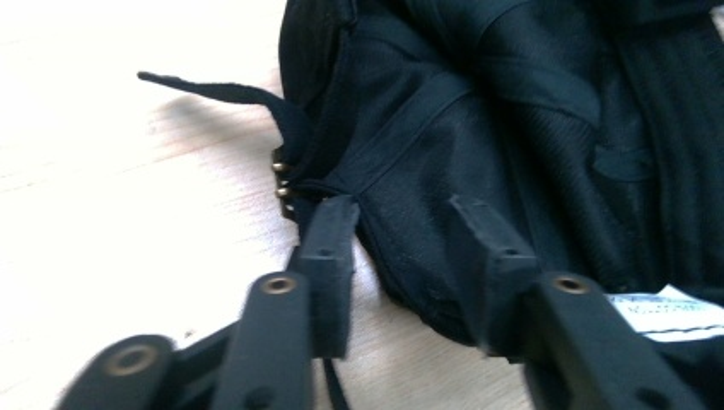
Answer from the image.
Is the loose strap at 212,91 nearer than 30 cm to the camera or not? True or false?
true
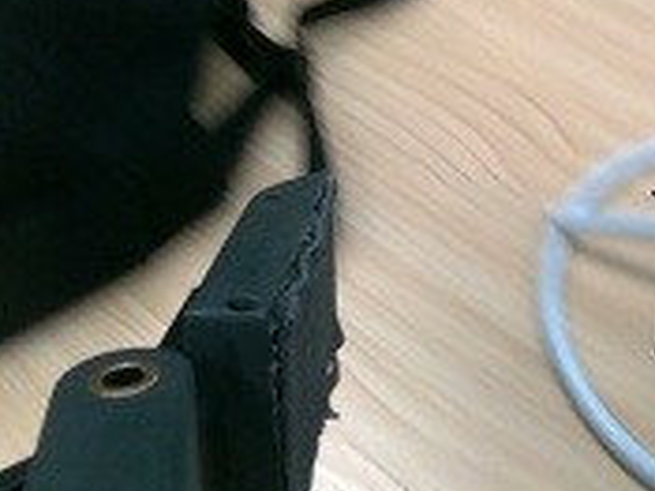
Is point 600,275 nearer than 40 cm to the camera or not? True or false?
true
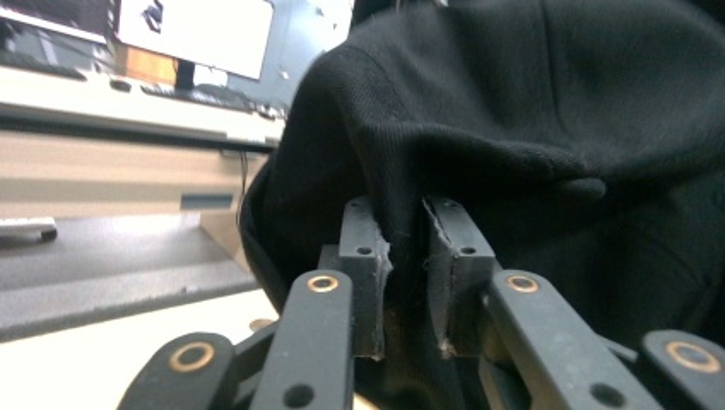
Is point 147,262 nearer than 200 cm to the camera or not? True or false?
true
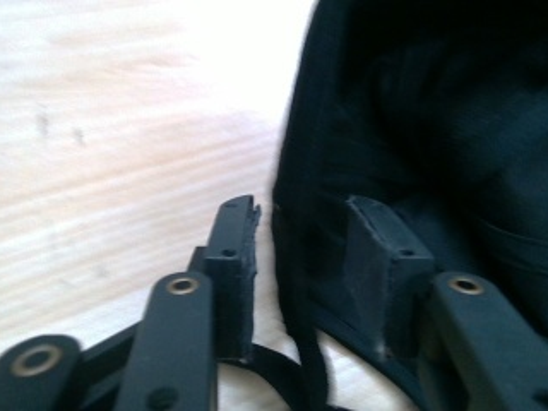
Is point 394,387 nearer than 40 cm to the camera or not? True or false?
true
